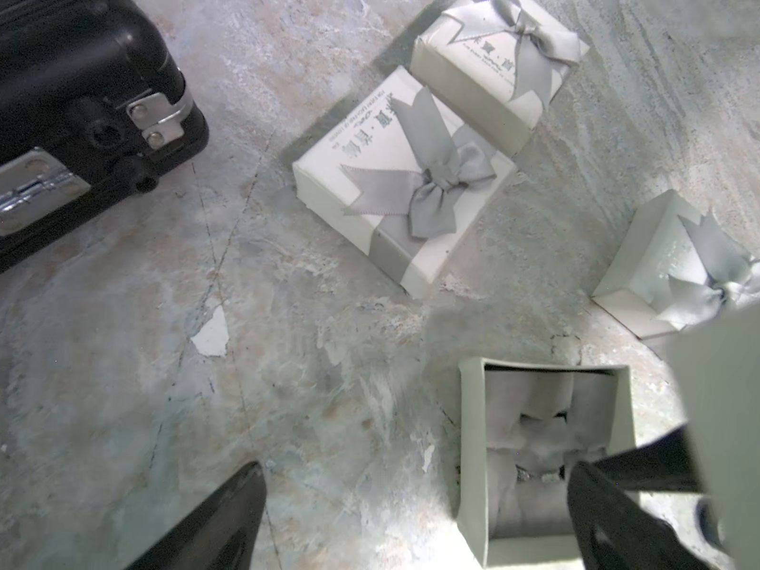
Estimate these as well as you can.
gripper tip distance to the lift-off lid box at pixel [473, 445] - 5 cm.
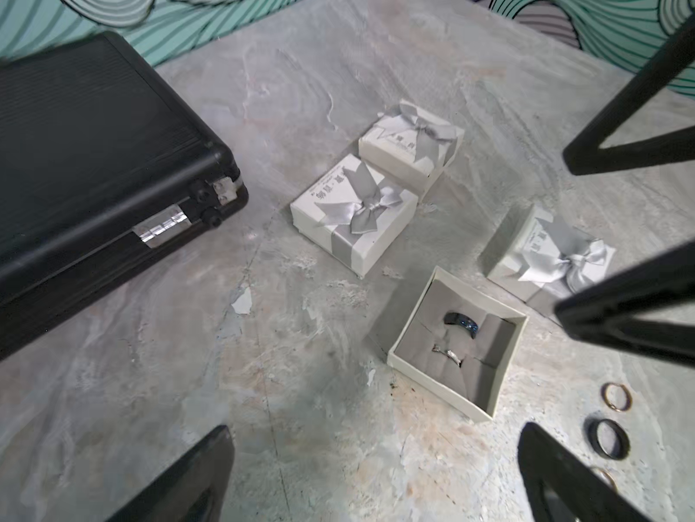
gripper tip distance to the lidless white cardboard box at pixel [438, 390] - 11 cm.
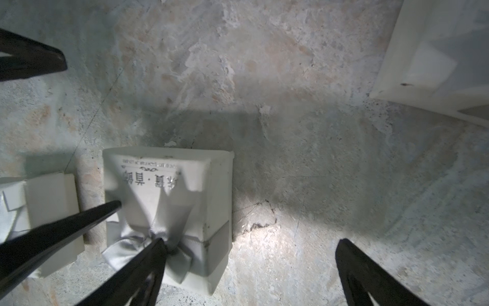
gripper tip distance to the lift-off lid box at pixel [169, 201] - 5 cm.
